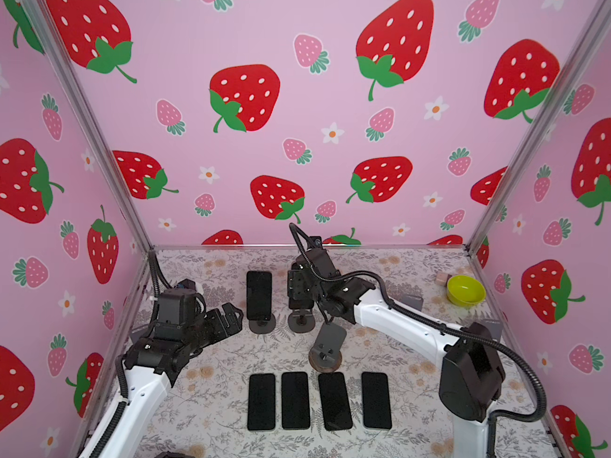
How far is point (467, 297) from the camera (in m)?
1.07
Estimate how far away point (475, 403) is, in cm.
49.5
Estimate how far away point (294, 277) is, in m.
0.79
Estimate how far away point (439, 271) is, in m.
1.16
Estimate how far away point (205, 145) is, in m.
0.98
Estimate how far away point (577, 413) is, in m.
0.82
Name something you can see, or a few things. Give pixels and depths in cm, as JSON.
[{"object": "black phone", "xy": [259, 284], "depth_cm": 95.5}, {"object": "small pink white block", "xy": [441, 277], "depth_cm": 112.2}]
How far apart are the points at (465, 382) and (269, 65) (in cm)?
80.5
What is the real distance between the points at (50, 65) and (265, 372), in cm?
89.9
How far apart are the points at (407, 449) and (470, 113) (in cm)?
88.2
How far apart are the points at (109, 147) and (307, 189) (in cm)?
58.3
